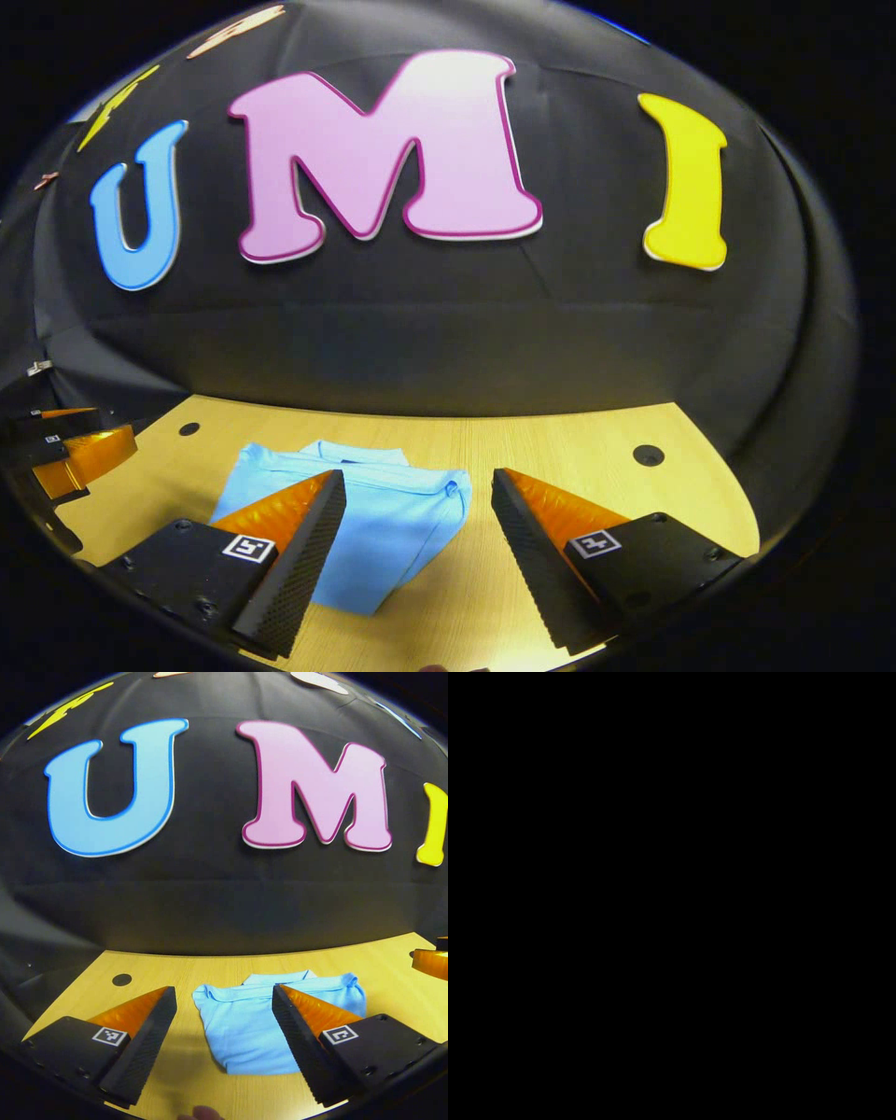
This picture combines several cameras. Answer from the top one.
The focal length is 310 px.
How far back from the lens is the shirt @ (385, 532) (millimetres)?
260 mm.
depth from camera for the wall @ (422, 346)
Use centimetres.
Looks like 38.5 cm.
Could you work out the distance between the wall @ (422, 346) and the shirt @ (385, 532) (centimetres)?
Roughly 26.6 cm.
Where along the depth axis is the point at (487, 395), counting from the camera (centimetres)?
Roughly 43.8 cm.
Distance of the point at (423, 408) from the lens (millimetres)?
466 mm.
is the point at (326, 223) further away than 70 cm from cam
No
